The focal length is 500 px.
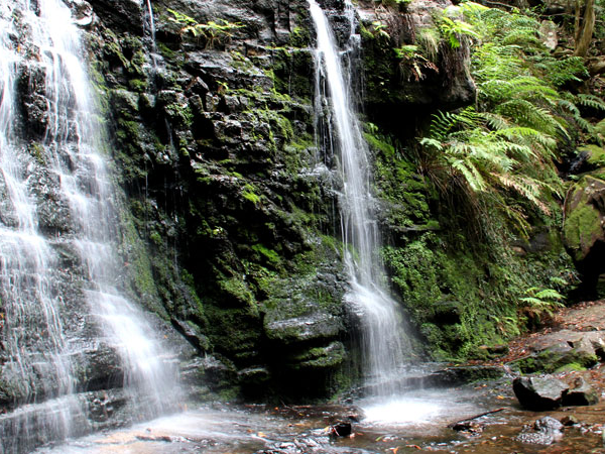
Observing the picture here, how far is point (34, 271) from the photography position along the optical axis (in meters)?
4.07

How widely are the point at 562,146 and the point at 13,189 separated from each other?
10572 millimetres

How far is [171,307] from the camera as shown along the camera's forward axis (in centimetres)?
504

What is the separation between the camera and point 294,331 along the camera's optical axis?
15.9 ft

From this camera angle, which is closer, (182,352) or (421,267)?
(182,352)

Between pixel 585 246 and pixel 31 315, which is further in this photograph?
pixel 585 246

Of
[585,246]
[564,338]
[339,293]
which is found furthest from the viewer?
[585,246]

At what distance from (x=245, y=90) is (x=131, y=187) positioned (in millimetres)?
1798

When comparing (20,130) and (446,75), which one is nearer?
(20,130)

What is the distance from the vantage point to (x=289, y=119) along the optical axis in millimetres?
6445

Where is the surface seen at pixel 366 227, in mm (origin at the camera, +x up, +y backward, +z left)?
(-6, -6517, -833)

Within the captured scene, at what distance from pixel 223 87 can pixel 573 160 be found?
837 cm

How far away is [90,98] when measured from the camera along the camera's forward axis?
5205mm

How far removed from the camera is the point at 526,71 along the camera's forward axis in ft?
35.8

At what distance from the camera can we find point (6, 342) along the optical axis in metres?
3.66

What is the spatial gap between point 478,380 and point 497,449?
7.56 ft

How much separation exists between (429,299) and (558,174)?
5.91 m

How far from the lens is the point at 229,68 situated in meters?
6.09

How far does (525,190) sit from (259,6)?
4.73 m

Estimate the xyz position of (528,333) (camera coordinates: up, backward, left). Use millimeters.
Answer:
(-1576, -7366, -3355)

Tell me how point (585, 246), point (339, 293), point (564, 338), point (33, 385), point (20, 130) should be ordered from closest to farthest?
point (33, 385), point (20, 130), point (339, 293), point (564, 338), point (585, 246)

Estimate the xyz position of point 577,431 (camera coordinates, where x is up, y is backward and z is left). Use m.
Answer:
(-1.54, -3.75, -2.08)

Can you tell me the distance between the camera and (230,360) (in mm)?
4997
